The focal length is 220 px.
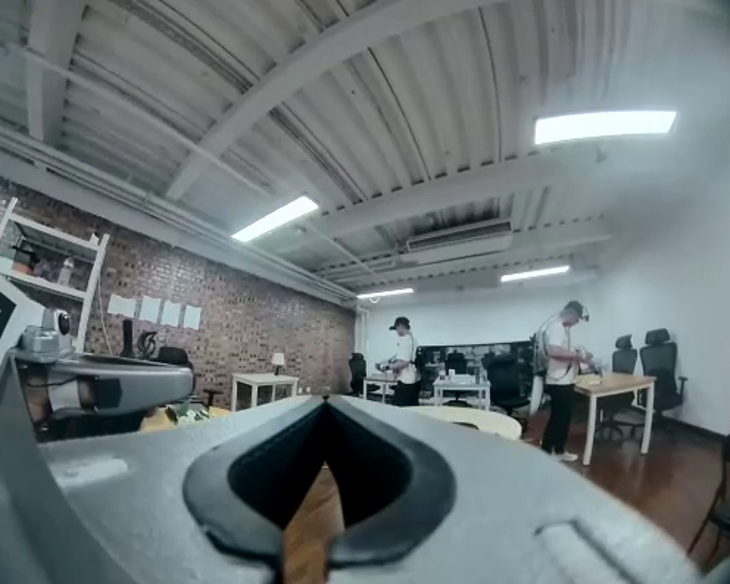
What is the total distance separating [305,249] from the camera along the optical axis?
3747 millimetres

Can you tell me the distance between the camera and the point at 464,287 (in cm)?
487.7

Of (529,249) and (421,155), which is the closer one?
(421,155)

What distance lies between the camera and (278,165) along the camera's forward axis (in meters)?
1.959

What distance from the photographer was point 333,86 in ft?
4.122

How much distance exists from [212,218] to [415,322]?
4.943 metres

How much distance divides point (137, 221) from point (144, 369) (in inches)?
119.73

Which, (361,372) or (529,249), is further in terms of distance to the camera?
(361,372)

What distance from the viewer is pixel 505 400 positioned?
3021 mm

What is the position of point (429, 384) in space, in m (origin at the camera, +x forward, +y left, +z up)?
(5.321, -1.621, -2.289)

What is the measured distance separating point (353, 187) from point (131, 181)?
111.44 inches

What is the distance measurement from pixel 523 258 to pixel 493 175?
307.2cm

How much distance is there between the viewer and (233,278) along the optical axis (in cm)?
298.5

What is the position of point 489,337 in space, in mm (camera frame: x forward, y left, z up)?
(4871, -2873, -1048)

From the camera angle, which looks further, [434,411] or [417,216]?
[417,216]

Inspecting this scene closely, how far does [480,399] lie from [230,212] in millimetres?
5235

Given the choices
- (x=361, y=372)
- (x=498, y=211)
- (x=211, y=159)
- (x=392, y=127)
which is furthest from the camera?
(x=361, y=372)

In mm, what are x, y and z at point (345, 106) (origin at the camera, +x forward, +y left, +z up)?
(1438, 110, 1468)

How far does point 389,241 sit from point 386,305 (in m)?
2.630

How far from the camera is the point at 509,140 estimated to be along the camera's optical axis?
1.679 m

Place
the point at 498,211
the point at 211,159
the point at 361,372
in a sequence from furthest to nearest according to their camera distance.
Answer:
the point at 361,372 → the point at 498,211 → the point at 211,159

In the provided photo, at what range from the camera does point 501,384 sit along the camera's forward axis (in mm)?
3307

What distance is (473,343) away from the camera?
16.435 ft
